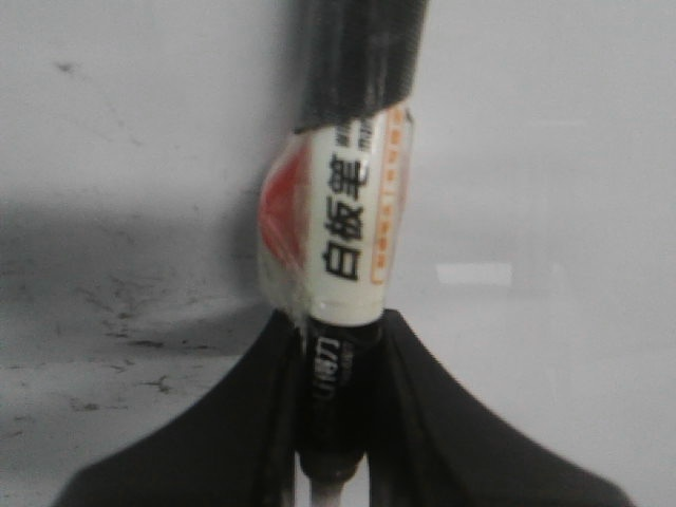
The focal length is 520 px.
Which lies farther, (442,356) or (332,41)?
(442,356)

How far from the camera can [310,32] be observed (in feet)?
0.307

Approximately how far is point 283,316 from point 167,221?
0.034 meters

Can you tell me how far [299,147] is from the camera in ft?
0.325

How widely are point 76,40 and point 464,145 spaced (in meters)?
0.078

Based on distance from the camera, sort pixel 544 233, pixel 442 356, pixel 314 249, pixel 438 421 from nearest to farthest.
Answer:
1. pixel 438 421
2. pixel 314 249
3. pixel 544 233
4. pixel 442 356

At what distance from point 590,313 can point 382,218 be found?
3.09 inches

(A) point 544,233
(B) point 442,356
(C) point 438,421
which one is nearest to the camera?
(C) point 438,421

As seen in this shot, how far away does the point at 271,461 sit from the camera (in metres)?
0.071

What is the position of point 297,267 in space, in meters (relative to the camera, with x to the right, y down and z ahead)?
(-0.008, 0.008, 0.105)

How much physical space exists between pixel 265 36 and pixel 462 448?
3.02 inches

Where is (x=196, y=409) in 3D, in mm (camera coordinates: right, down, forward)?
(-21, 27, 78)

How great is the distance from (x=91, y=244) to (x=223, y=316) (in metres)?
0.036

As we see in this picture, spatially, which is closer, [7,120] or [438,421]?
[438,421]

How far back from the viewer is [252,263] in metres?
0.126

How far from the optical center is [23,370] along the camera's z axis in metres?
0.143

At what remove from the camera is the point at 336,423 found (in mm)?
104

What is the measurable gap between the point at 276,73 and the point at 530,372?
0.372ft

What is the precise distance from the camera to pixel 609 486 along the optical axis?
0.204 ft

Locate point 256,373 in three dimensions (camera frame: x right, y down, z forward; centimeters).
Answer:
(-1.4, 2.5, 8.9)

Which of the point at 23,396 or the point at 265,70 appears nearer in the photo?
the point at 265,70

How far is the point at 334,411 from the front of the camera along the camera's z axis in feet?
0.340

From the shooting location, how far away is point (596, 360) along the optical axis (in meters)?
0.153
